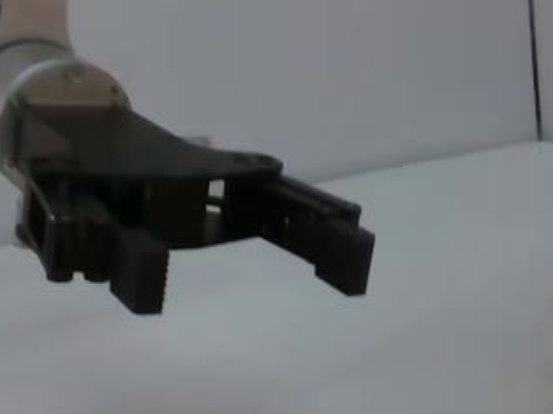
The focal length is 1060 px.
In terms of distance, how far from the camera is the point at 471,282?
2.118ft

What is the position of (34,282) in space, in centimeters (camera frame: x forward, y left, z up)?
(74.4, 17.0, -5.3)

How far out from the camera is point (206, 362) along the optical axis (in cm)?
57.1

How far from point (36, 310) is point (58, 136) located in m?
0.337

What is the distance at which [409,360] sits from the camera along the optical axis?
548 mm

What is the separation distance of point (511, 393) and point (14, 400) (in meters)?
0.249

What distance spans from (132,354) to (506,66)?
505 millimetres

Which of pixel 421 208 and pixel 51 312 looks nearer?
pixel 51 312

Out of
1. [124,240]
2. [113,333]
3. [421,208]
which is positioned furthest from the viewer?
[421,208]

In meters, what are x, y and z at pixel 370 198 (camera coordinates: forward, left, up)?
(0.852, -0.075, 0.007)

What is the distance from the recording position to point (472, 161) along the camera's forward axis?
92.5 cm

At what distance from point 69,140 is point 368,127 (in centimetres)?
58.7

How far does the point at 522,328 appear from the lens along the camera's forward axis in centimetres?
57.0

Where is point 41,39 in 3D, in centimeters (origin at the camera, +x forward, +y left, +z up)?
(44.4, 9.9, 7.1)

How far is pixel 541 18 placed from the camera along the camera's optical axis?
0.940 m

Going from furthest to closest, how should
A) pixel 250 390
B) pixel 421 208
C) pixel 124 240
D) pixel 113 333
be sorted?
pixel 421 208, pixel 113 333, pixel 250 390, pixel 124 240

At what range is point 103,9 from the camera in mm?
841

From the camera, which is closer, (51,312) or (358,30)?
(51,312)

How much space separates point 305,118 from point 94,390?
0.417 m

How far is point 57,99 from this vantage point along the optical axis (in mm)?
414

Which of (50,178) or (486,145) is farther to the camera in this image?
(486,145)

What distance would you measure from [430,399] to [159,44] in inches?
17.81

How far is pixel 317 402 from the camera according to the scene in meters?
0.512
